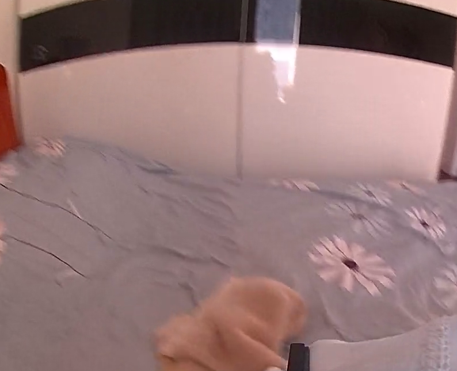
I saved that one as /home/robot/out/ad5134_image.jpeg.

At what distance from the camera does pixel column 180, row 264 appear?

0.863 m.

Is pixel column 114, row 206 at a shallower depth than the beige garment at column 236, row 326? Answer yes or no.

No.

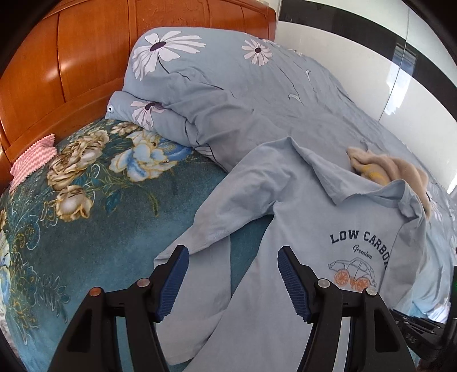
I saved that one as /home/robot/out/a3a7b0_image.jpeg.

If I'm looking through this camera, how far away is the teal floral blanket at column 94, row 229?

0.210 m.

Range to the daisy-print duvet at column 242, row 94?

0.471 m.

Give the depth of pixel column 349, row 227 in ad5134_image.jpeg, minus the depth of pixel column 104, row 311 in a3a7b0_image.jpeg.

0.992 m.

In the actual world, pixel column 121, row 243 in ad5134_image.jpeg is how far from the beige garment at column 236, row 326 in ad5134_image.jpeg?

0.466 m.

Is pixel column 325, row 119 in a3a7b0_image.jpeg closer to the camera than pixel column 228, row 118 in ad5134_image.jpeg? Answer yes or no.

Yes.

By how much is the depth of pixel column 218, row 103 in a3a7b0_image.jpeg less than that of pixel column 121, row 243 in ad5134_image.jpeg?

0.638 m.

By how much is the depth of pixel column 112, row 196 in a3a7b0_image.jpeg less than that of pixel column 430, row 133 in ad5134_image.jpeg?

1.285 m.

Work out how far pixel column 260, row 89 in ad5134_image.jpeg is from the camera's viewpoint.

1.543 m.

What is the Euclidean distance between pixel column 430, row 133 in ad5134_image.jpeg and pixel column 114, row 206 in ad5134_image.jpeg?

1.459 m.

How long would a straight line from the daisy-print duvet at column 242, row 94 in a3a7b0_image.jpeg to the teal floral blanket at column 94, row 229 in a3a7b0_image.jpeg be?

0.514 m.

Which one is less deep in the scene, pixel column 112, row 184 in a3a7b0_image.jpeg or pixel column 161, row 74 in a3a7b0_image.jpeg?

Pixel column 112, row 184 in a3a7b0_image.jpeg.

